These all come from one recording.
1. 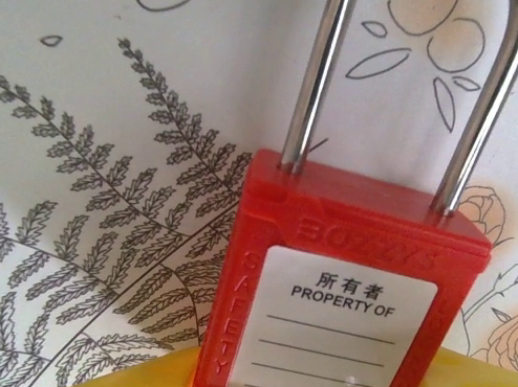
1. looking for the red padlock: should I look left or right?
Right
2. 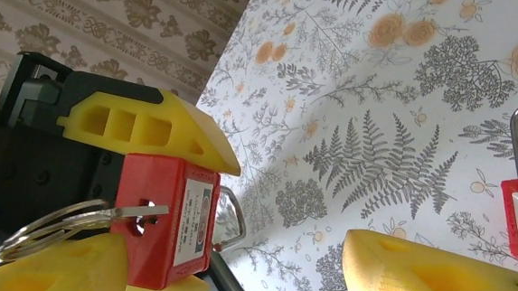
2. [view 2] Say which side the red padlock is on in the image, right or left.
Left
